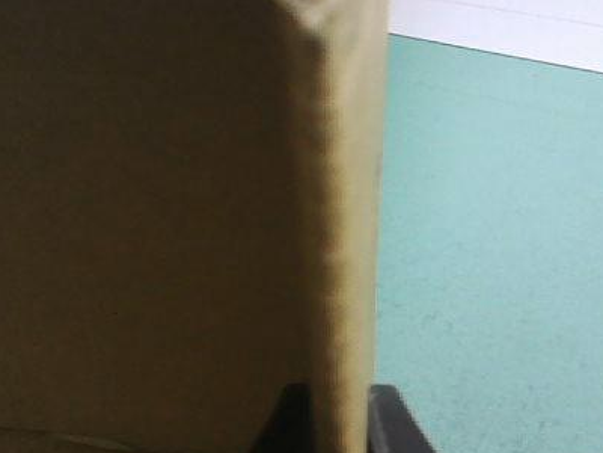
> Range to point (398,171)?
That's 41.1cm.
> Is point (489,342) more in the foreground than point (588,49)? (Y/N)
Y
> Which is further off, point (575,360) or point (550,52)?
Looks like point (550,52).
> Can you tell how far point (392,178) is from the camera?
It's roughly 40.7cm from the lens.
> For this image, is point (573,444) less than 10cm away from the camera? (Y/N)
N
